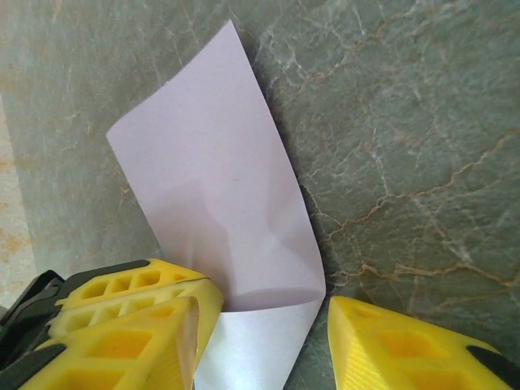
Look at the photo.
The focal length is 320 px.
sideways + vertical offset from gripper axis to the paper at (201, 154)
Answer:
Shift 2.7 centimetres left and 2.8 centimetres up.
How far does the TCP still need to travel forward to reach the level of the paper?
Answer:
The paper is 6.0 centimetres ahead.
